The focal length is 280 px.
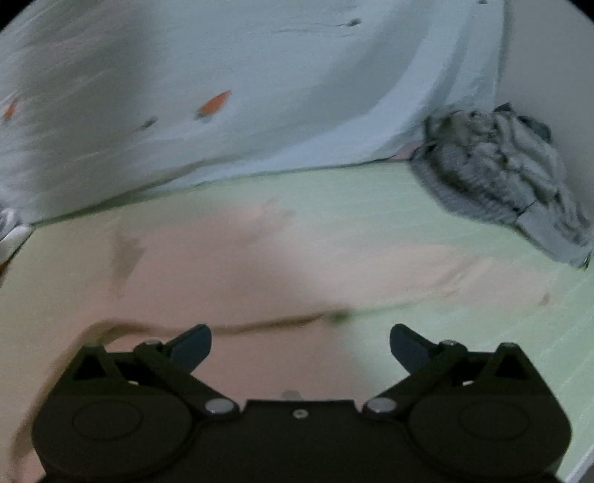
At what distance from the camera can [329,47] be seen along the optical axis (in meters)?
0.40

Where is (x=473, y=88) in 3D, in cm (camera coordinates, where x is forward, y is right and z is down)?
(56.9, 48.2, -48.0)

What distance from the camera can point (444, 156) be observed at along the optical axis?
528mm

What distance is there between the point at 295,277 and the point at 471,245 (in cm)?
27.0

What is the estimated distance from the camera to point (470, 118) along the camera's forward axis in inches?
18.39

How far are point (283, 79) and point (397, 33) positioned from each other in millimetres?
275

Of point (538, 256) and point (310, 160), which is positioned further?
point (310, 160)

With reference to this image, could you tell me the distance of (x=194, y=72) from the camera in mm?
358

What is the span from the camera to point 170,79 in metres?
0.35

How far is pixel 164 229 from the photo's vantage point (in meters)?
0.41

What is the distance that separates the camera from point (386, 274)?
0.32 meters

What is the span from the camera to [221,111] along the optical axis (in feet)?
1.41

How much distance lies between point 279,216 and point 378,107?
1.149ft

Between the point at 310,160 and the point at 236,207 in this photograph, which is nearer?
the point at 236,207

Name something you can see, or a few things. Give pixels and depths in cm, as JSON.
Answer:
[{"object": "crumpled grey knitted garment", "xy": [501, 175], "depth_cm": 42.8}, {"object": "pink garment", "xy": [238, 260], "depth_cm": 34.1}]

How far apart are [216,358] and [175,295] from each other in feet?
0.34

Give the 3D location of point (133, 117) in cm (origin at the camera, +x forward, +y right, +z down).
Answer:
(37.5, -30.0, -24.6)

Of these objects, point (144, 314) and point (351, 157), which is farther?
point (351, 157)
